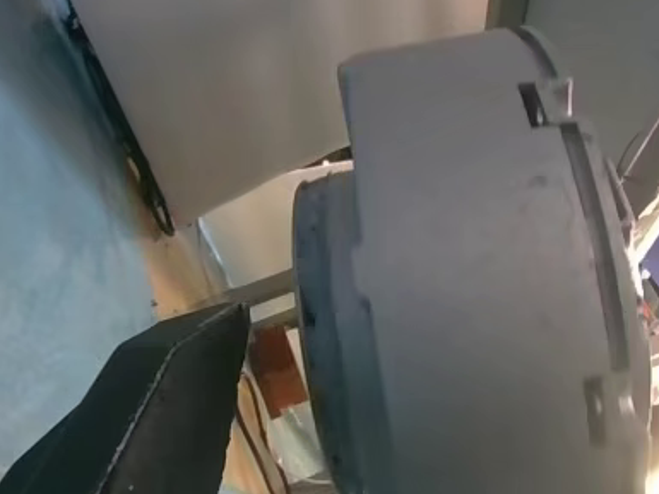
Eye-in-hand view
Query: The spot at [118, 175] or the spot at [480, 183]: which one is farther away from the camera?
Result: the spot at [118, 175]
Query: Does the spot at [267, 491] sit beyond the 1.4 m mark from the camera?
Result: no
Query: how far the spot at [541, 216] from the spot at [582, 156]
Round it.
Result: 0.01 m
